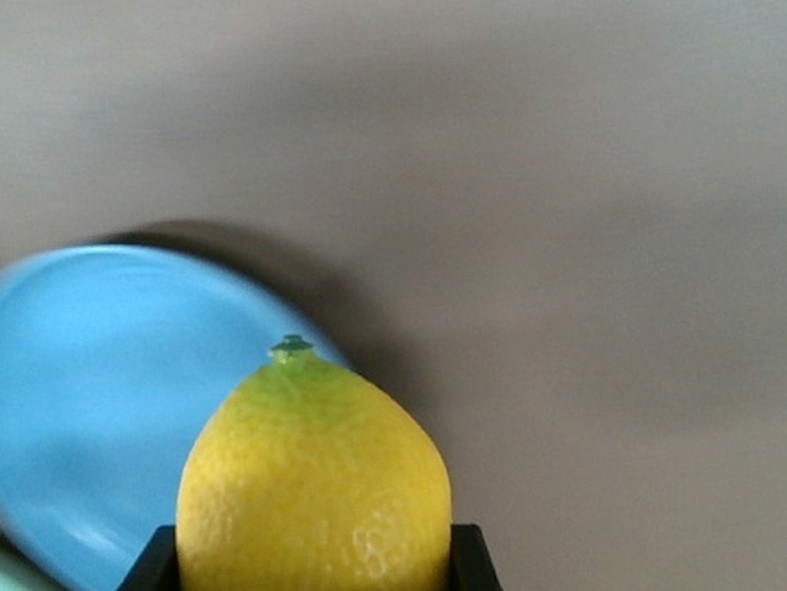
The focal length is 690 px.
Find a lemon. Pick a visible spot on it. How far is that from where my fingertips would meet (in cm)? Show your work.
Where the fingertips would meet: pixel (319, 550), depth ≈ 16.4 cm
Lemon: pixel (314, 493), depth ≈ 13.6 cm
Ahead = object depth - fingertip depth = 13.6 - 16.4 = -2.8 cm
Right of the fingertips ≈ 0.1 cm
Down from the fingertips ≈ -2.1 cm
Distance = sqrt(ahead^2 + right^2 + down^2) = sqrt((-2.8)^2 + 0.1^2 + (-2.1)^2) = 3.5 cm
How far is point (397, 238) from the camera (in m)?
0.258
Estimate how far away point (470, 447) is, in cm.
28.4
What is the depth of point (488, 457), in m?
0.284
